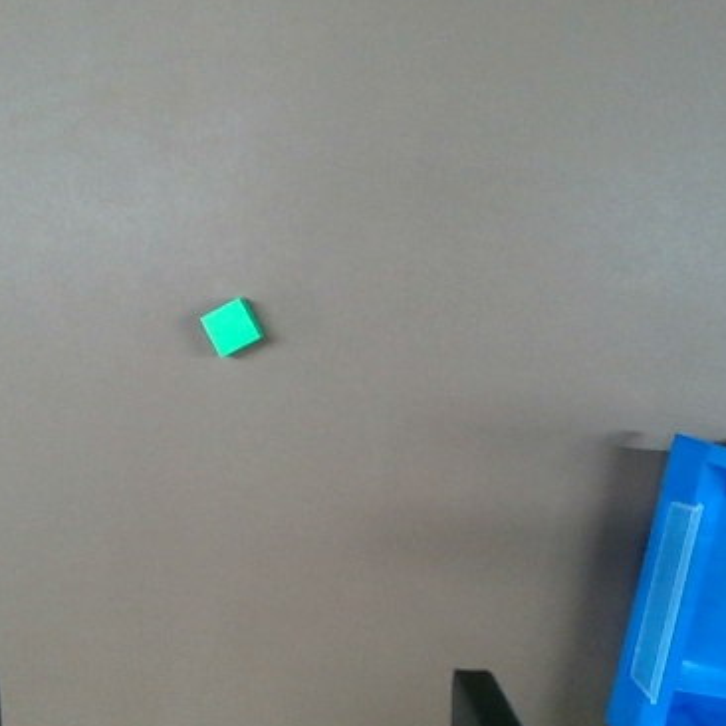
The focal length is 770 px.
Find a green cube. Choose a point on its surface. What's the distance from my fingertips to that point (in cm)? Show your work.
Where the fingertips would meet: at (227, 721), depth ≈ 16.4 cm
Green cube: at (233, 328), depth ≈ 59.1 cm
Forward = object depth - fingertip depth = 59.1 - 16.4 = 42.7 cm
Right of the fingertips ≈ -2.2 cm
Down from the fingertips ≈ -14.1 cm
Straight-line distance = √(forward² + right² + down²) = √(42.7² + (-2.2)² + (-14.1)²) = 45.0 cm
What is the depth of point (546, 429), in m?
0.617
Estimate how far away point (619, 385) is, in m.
0.607
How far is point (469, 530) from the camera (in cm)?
63.7
